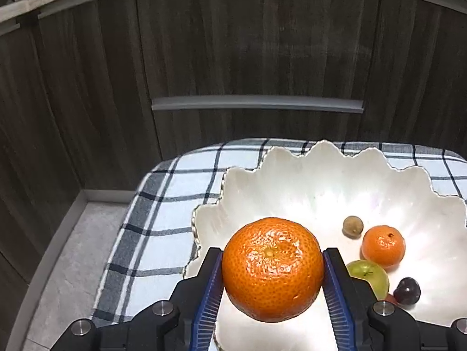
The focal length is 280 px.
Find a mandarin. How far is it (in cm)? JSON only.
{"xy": [271, 261], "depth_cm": 10.0}
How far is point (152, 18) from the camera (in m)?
0.562
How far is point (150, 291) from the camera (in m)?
0.241
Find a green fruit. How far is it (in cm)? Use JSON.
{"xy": [364, 269], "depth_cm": 21.9}
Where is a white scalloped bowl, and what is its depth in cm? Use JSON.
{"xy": [315, 190], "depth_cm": 33.0}
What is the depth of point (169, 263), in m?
0.269
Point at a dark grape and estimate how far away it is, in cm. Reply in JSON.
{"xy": [408, 290], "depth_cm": 22.5}
